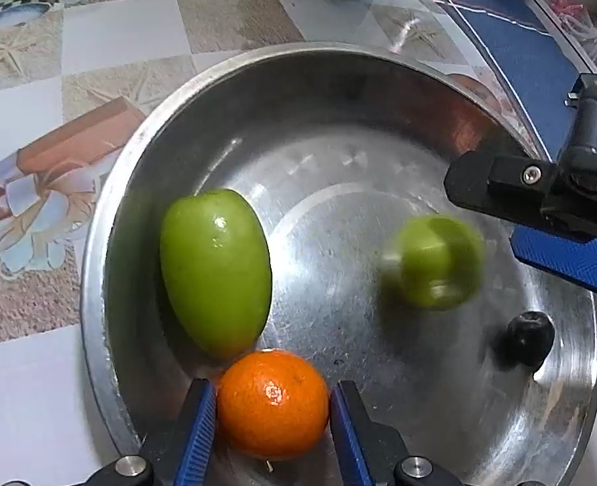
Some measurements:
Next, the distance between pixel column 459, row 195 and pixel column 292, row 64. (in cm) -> 9.5 centimetres
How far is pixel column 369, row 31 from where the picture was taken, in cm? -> 24.1 centimetres
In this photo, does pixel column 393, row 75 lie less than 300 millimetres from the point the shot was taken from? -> yep
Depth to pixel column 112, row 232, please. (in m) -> 0.115 metres
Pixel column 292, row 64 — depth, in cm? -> 16.6 centimetres
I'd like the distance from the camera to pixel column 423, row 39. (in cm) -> 25.8 centimetres
